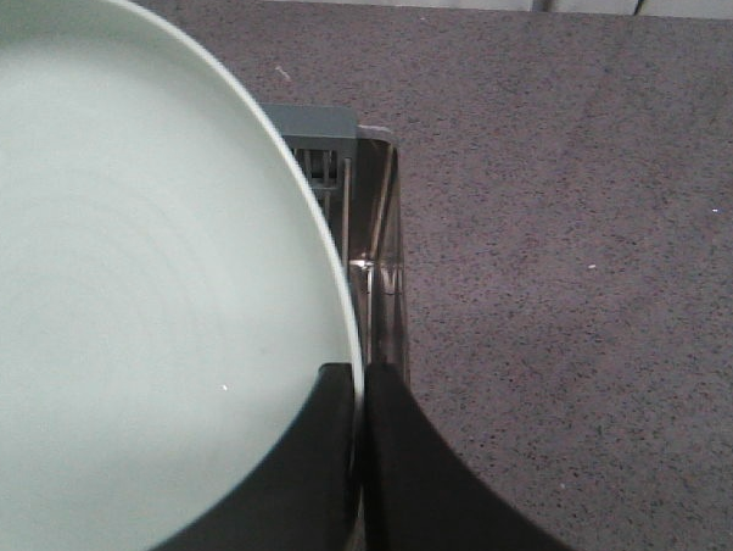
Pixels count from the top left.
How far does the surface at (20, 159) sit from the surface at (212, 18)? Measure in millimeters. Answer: 485 millimeters.
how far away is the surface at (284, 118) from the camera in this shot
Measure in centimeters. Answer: 51.7 centimeters.
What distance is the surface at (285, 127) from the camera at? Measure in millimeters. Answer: 511 millimeters.
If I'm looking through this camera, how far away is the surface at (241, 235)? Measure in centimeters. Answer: 14.8 centimeters.
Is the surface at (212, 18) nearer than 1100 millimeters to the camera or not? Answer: Yes.
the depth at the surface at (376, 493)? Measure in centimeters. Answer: 8.7 centimeters.
